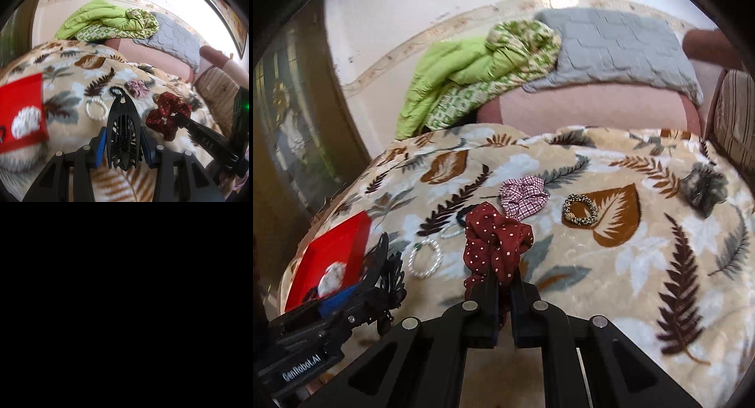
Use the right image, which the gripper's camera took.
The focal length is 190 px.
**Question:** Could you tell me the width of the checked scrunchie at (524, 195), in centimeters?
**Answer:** about 7.3 cm

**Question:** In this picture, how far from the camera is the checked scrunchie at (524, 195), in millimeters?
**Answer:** about 293 mm

